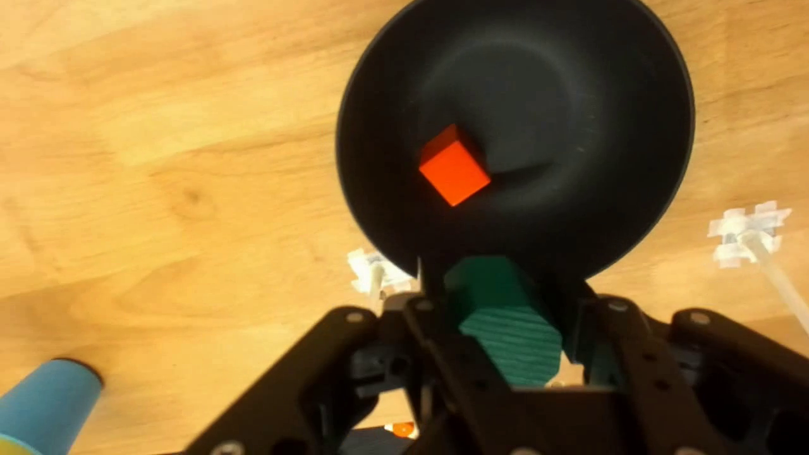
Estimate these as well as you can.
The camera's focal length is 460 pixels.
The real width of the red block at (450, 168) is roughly 4.1 centimeters.
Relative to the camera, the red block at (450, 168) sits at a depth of 26.3 centimeters.
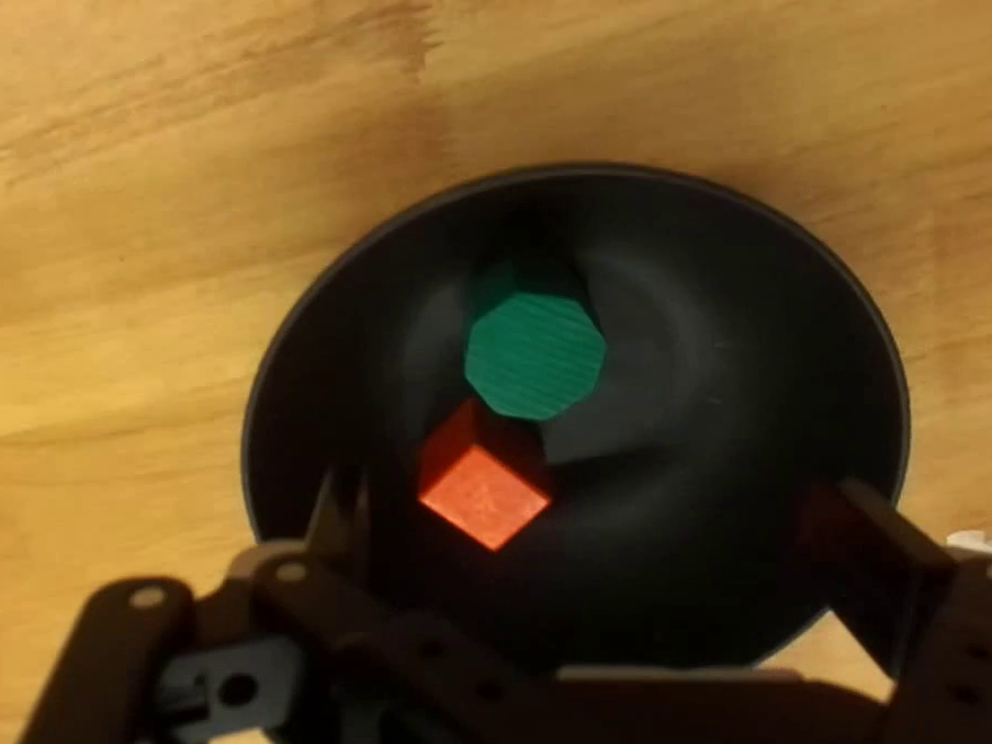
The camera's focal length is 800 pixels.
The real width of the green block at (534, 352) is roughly 3.6 centimeters.
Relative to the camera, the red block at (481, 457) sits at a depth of 24.1 centimeters.
